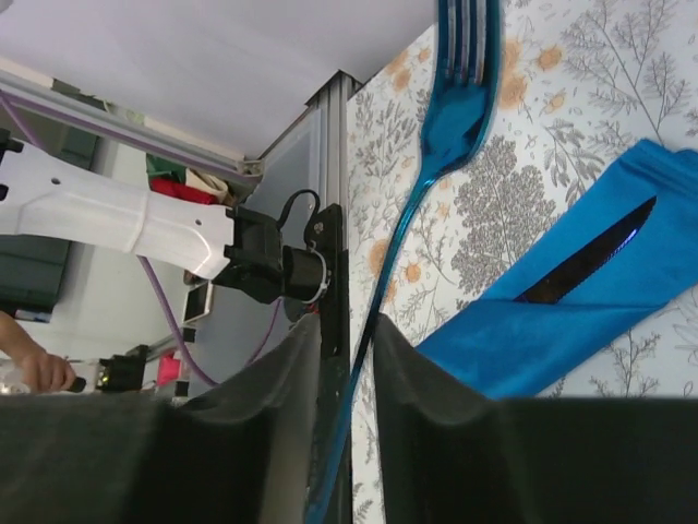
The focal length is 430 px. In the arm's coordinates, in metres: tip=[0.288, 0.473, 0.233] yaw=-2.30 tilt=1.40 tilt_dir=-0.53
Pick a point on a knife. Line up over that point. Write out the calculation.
Knife: at (587, 261)
Where the gripper would land: (598, 385)
Error right in the image ≈ 0.015 m (measured in the arm's xy plane; from this camera angle, the point appears left of the landing spot)
Error up in the image ≈ 0.079 m
Image right, in the arm's axes = (cos(yaw), sin(yaw)) = (cos(-2.30), sin(-2.30)) = (-0.666, -0.746)
Image up, in the arm's axes = (-sin(yaw), cos(yaw)) = (0.746, -0.666)
Move = error right × image right + error up × image up = 0.015 × (-0.666, -0.746) + 0.079 × (0.746, -0.666) = (0.049, -0.064) m
Target = tip + move = (0.288, 0.473) + (0.049, -0.064) = (0.337, 0.409) m
Distance to move = √(0.049² + (-0.064)²) = 0.081 m
Already lined up (within 0.02 m)? 0.081 ≥ 0.02, so no
